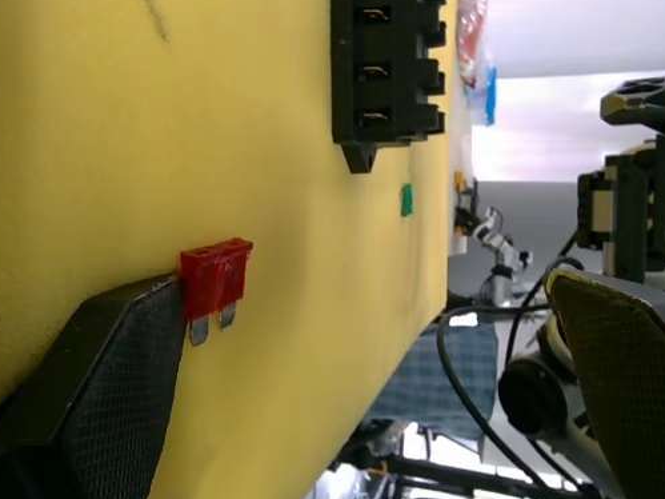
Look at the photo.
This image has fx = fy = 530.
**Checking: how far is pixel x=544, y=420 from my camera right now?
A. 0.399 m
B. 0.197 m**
A. 0.399 m

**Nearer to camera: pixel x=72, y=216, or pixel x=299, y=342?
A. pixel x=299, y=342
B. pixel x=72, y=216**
B. pixel x=72, y=216

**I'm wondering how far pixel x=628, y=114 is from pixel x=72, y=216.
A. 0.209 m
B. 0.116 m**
A. 0.209 m

